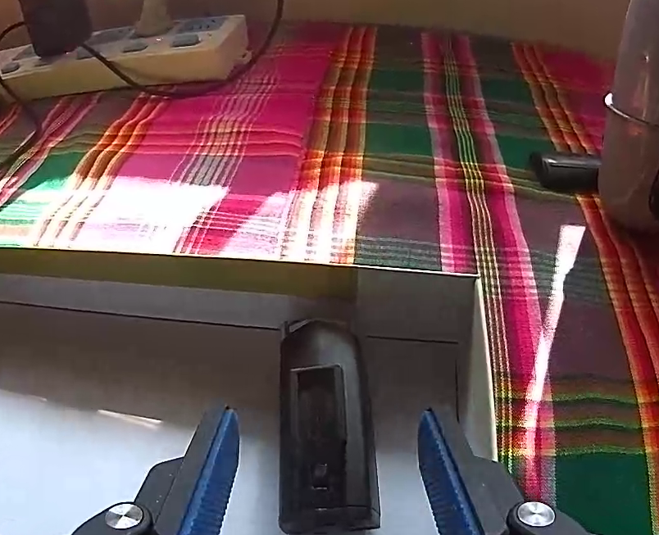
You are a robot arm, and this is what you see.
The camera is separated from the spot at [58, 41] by 34 centimeters.
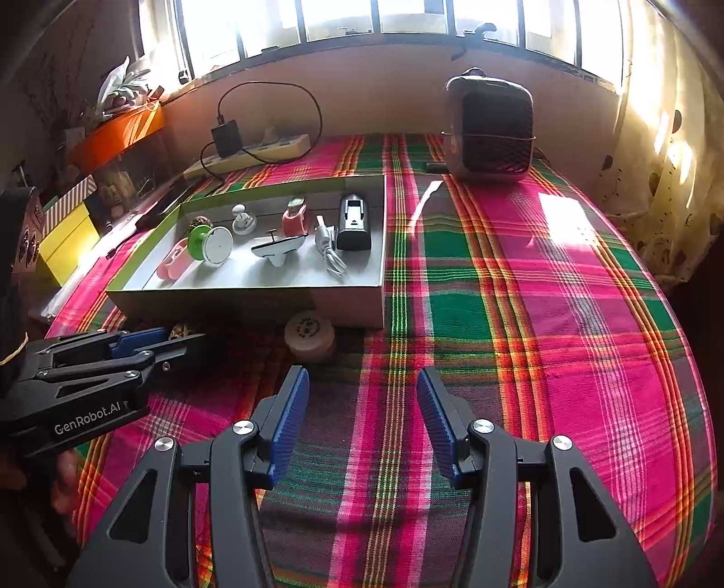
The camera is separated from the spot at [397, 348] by 16 centimeters.
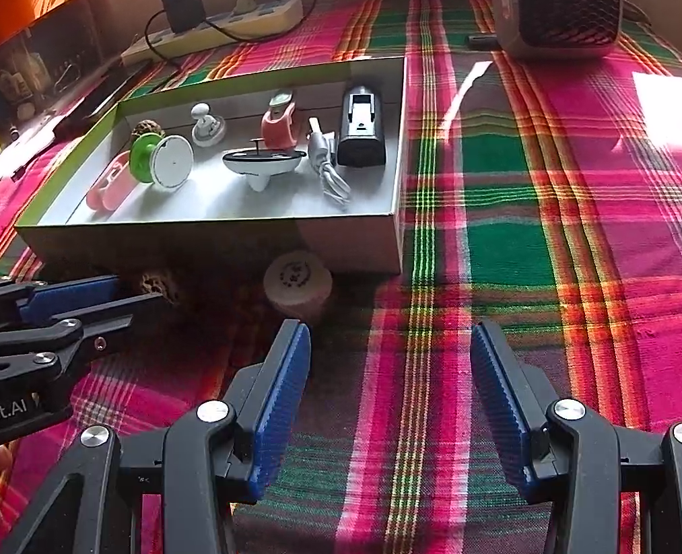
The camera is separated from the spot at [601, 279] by 15 centimeters.
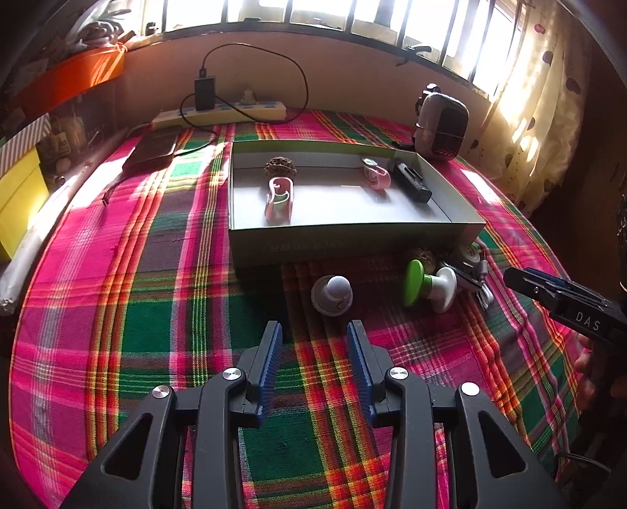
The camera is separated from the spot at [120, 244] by 16 centimeters.
